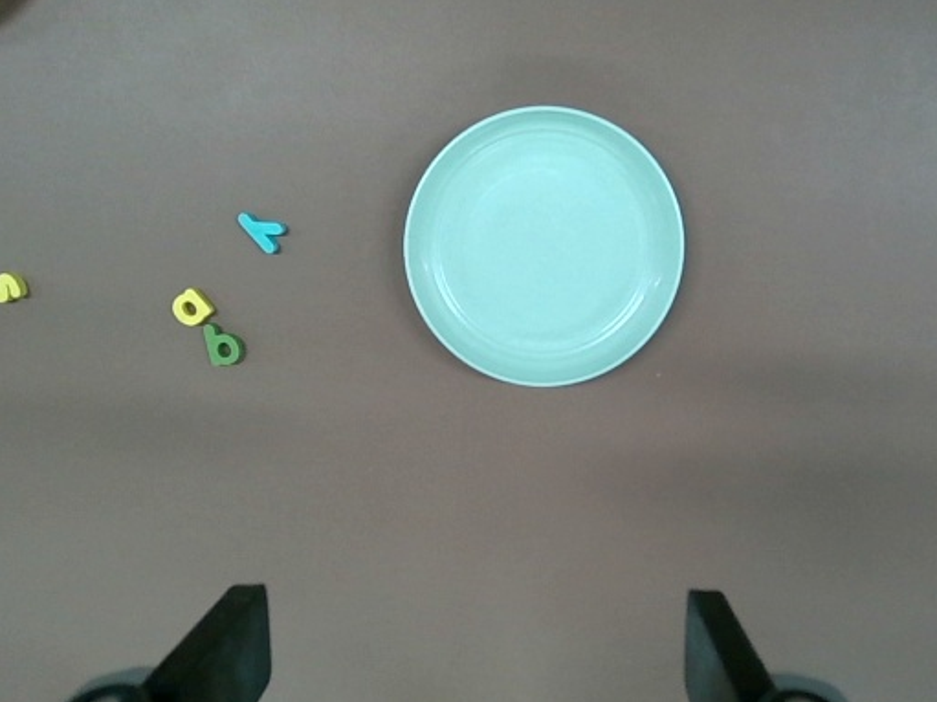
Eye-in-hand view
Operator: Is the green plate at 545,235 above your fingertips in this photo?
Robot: Yes.
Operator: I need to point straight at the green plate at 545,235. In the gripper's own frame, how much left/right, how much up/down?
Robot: You'd move 25 millimetres to the right and 100 millimetres up.
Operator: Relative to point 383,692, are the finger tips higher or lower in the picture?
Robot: The finger tips are higher in the picture.
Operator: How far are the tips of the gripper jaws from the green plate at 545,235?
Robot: About 385 millimetres straight-line.
